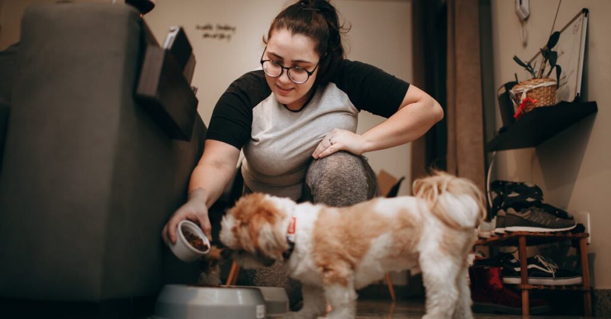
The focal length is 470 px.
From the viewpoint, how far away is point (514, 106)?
2545mm

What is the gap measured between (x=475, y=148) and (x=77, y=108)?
2612mm

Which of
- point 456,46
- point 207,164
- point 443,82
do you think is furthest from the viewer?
point 443,82

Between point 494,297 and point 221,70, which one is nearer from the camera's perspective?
point 494,297

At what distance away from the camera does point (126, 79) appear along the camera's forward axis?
1067 mm

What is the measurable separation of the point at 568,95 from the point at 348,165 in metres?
1.36

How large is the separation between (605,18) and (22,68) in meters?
2.16

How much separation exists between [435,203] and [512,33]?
7.91ft

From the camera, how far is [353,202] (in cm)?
142

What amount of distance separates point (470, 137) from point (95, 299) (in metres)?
2.67

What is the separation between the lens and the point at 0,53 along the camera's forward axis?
1.52m

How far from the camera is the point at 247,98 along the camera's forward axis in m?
1.68

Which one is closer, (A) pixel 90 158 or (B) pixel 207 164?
(A) pixel 90 158

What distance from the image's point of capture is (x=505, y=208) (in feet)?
7.39

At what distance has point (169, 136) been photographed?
1.32 m

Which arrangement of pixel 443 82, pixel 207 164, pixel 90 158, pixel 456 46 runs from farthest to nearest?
pixel 443 82 > pixel 456 46 > pixel 207 164 > pixel 90 158

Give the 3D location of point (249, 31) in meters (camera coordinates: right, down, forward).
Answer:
(-0.54, -1.22, 4.48)

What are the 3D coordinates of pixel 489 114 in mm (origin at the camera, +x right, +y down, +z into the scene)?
(1286, -313, 3287)

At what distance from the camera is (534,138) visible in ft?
8.16

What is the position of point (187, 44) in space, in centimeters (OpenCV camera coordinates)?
(-33, -32, 130)

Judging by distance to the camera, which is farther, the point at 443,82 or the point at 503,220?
the point at 443,82

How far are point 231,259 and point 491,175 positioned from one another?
2.35 metres

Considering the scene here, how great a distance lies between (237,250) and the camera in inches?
46.6
